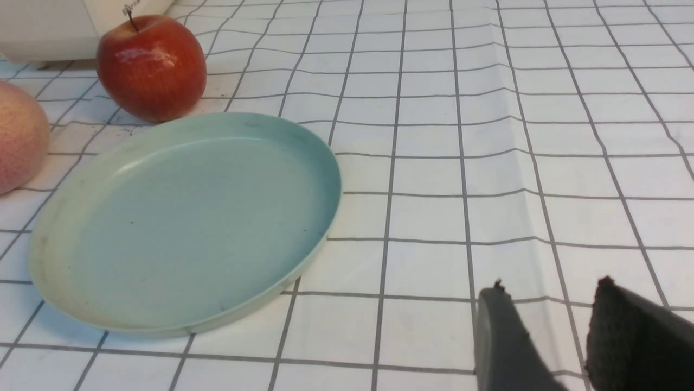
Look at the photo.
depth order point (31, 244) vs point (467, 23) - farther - Point (467, 23)
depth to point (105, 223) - 12.4 inches
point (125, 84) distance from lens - 14.3 inches
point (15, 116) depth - 12.9 inches
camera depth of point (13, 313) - 10.8 inches
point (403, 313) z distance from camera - 10.0 inches
